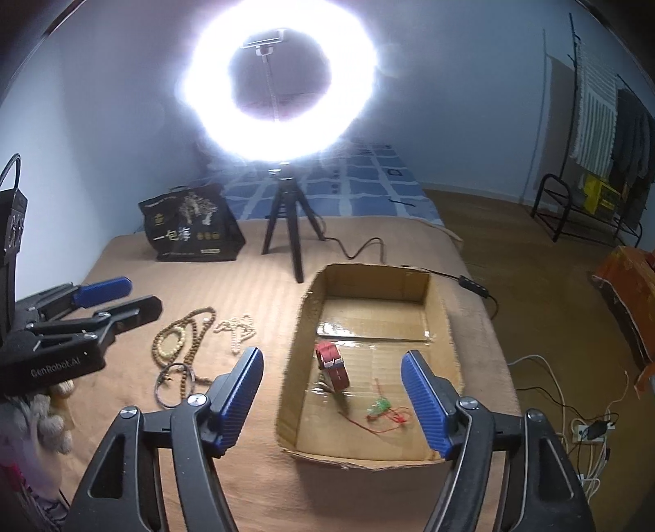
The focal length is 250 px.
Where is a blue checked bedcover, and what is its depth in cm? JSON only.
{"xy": [360, 184], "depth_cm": 80.4}
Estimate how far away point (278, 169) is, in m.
0.373
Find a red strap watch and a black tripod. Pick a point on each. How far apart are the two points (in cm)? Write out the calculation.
Red strap watch: at (334, 366), depth ≈ 24.2 cm
Black tripod: at (292, 218), depth ≈ 40.8 cm
Offset across the image ≈ 20.2 cm
Depth offset = 40.8 - 24.2 = 16.6 cm
Distance = √(offset across the image² + depth offset²) = √(20.2² + 16.6²) = 26.1 cm
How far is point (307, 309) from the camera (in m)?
0.319
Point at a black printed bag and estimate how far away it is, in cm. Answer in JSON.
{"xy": [190, 228], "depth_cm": 46.4}
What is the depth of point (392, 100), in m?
1.222
